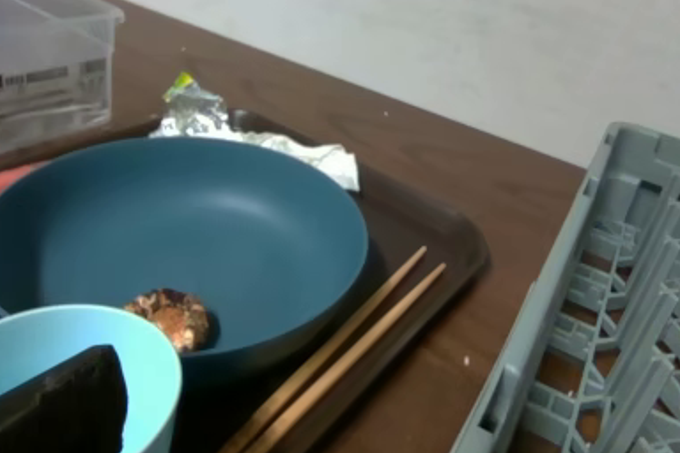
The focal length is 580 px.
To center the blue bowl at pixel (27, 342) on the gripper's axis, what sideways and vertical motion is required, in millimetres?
139 millimetres to the left / 63 millimetres down
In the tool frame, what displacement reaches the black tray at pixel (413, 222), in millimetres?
9 millimetres to the left / 148 millimetres down / 334 millimetres forward
